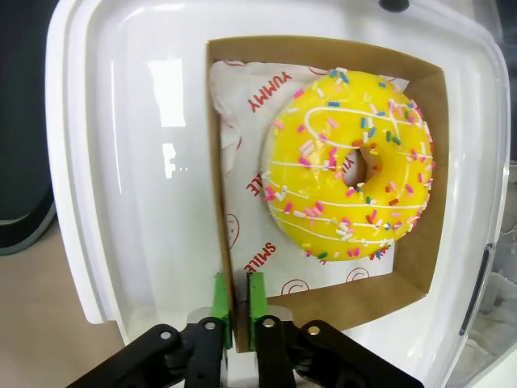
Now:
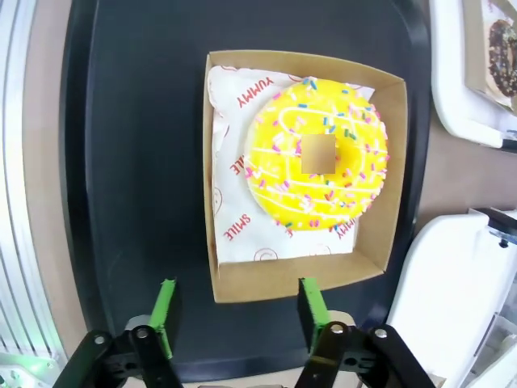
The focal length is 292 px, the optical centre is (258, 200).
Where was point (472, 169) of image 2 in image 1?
out of view
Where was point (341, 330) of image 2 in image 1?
on the gripper
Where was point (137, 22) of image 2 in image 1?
out of view
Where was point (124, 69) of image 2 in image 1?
out of view
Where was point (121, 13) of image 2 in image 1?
out of view
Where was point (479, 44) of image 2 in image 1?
out of view
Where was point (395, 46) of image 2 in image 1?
out of view
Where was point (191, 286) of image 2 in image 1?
out of view
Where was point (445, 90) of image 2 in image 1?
out of view
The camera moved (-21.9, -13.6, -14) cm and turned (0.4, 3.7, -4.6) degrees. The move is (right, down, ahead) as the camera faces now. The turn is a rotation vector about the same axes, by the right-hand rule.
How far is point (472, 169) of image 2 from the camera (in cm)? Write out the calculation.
Same point in image 1: out of view, so can't triangulate
Estimated depth ≈ 26.6 cm
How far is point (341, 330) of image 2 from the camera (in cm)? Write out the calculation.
Same point in image 1: it moves with the camera, so can't triangulate
Estimated depth ≈ 9.6 cm
